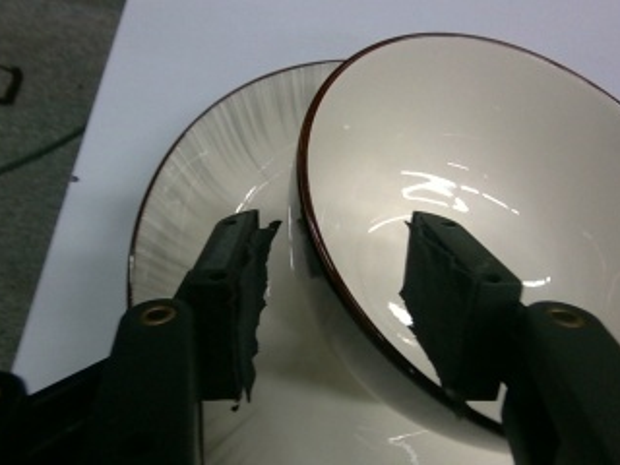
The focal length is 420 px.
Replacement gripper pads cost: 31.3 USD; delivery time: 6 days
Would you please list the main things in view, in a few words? Bowl, plate-like dish, black gripper jaws, white surface, grey floor
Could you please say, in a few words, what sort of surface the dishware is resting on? A plain white tabletop
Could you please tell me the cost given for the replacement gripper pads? 31.3 USD
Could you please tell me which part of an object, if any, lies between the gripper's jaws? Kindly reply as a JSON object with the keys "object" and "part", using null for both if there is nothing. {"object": "bowl", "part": "rim"}
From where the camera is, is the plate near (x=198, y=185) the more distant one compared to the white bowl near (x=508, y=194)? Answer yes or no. No
